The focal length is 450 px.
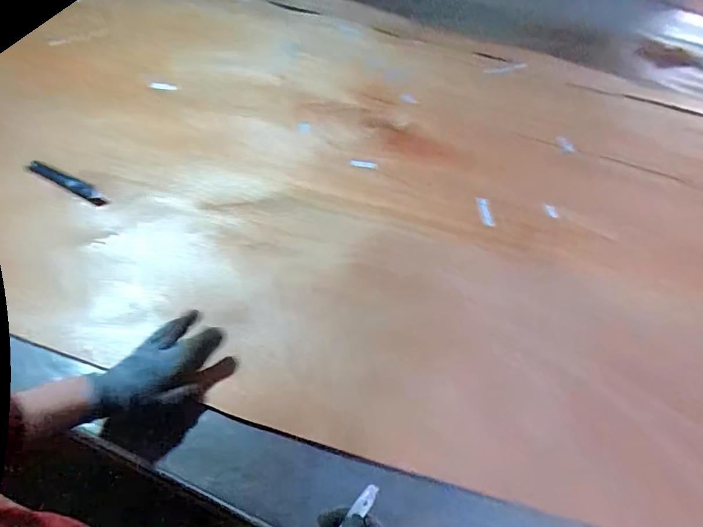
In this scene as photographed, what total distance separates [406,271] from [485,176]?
10.47 inches

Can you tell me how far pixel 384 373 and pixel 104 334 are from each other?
0.376 metres

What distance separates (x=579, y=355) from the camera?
0.626m

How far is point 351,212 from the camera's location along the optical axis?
0.743m

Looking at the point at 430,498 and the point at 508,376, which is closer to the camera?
the point at 430,498

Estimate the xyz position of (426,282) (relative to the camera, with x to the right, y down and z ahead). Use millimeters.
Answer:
(114, 29, 676)

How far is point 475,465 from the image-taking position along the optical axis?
546 millimetres

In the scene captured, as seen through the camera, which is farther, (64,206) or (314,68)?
(314,68)

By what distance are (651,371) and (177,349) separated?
64.0 cm

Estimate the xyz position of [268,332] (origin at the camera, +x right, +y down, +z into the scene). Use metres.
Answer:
(-0.115, 0.096, 0.622)

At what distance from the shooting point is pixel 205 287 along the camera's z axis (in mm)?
641

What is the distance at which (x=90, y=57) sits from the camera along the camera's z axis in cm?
83.7

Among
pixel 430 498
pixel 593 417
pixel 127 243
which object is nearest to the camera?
pixel 430 498

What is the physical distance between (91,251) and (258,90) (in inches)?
18.49

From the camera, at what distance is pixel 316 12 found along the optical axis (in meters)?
1.132

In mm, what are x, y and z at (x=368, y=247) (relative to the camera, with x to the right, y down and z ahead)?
(26, -25, 713)

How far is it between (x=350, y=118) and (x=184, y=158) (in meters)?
0.355

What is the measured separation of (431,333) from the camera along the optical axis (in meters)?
0.626

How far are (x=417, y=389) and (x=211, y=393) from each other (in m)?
0.264

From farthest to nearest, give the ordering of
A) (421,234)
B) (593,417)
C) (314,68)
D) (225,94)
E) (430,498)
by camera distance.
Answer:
(314,68) → (225,94) → (421,234) → (593,417) → (430,498)

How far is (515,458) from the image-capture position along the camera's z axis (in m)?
0.563

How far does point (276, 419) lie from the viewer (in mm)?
561

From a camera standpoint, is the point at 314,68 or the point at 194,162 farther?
the point at 314,68
